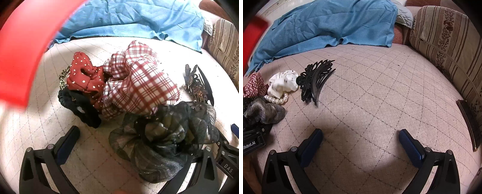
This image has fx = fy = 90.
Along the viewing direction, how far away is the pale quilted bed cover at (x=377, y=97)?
approximately 14.7 centimetres
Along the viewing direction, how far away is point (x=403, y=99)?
approximately 14.5 centimetres
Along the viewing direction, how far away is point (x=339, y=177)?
approximately 7.4 centimetres
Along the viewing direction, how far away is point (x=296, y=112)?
approximately 12.2 centimetres
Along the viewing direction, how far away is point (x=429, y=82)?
approximately 18.8 centimetres
